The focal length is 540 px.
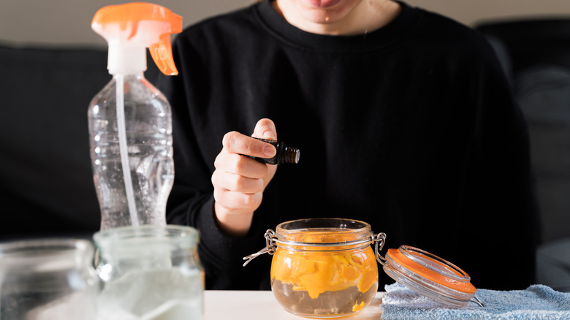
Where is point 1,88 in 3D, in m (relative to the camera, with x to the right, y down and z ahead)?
(-0.75, -0.19, 1.43)

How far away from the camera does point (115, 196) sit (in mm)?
636

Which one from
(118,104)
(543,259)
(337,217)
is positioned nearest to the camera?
(118,104)

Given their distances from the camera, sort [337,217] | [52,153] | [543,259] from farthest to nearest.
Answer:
[52,153] → [543,259] → [337,217]

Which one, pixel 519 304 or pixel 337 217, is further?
pixel 337 217

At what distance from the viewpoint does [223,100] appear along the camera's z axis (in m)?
0.93

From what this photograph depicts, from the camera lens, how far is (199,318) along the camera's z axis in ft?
1.31

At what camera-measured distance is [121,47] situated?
1.58 ft

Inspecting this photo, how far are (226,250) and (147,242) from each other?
0.40 m

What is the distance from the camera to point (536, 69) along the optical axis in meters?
1.79

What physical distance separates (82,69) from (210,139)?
76 cm

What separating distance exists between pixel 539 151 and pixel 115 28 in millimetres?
1480

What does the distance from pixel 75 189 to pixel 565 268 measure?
1.20 metres

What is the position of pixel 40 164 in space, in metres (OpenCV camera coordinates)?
(-0.65, 0.01, 1.44)

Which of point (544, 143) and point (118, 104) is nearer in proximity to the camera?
point (118, 104)

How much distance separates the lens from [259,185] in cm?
61

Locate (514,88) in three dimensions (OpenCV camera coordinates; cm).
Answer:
(76, -24, 178)

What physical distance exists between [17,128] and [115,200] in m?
0.94

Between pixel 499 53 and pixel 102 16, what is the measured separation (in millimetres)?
1497

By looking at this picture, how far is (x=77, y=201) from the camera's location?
1463 millimetres

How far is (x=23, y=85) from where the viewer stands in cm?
145

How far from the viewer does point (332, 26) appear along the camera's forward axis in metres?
0.92

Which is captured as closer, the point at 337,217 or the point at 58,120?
the point at 337,217
